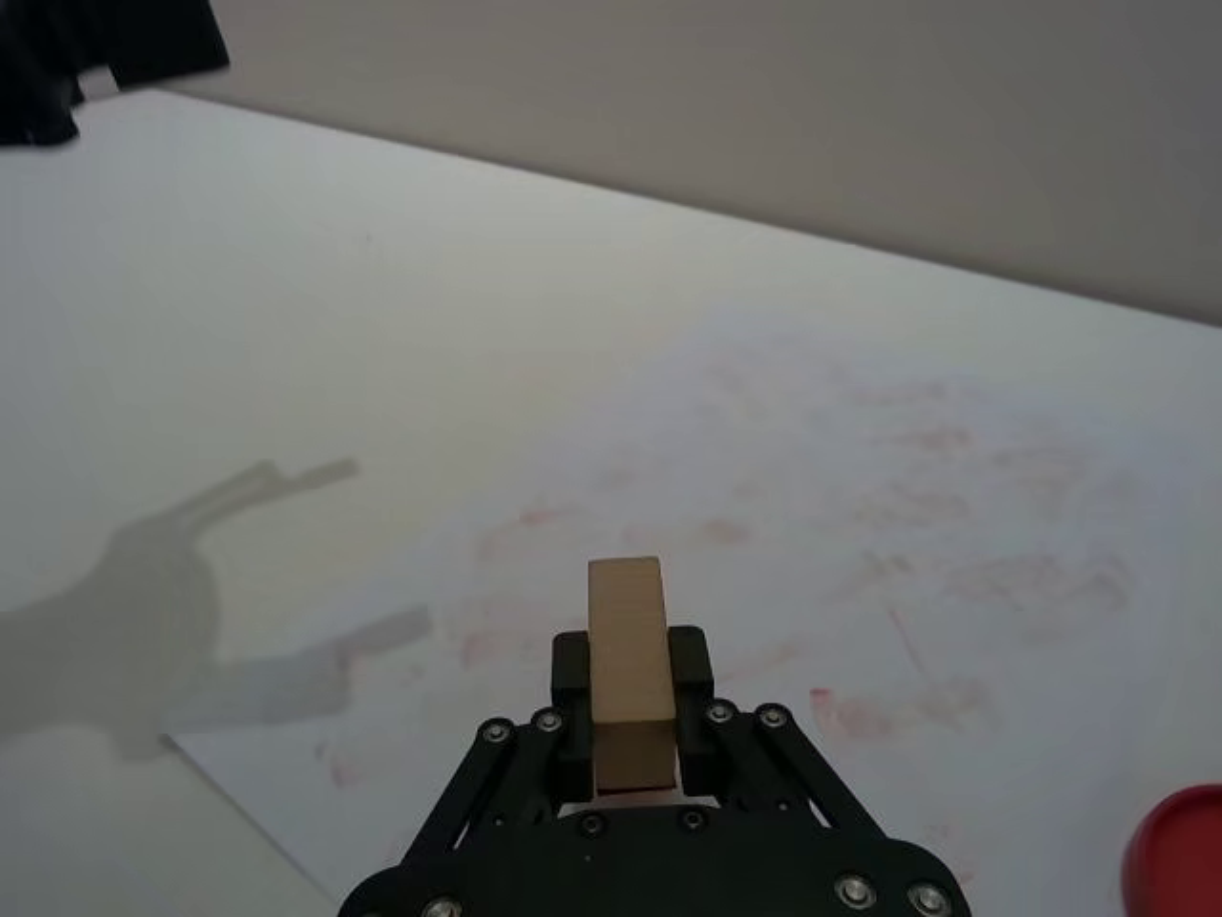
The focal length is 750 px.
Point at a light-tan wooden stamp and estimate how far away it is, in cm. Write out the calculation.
Position in the image: (629, 650)
Endpoints: (625, 557), (637, 794)
Apparent size = sqrt((637 - 625)^2 + (794 - 557)^2) = 237 px
Actual size ≈ 5.3 cm
Distance from the camera = focal length * actual size / apparent size = 750 * 5.3 / 237 = 16.8 cm
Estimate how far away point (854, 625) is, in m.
0.225
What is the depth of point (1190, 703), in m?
0.203
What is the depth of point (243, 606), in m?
0.237
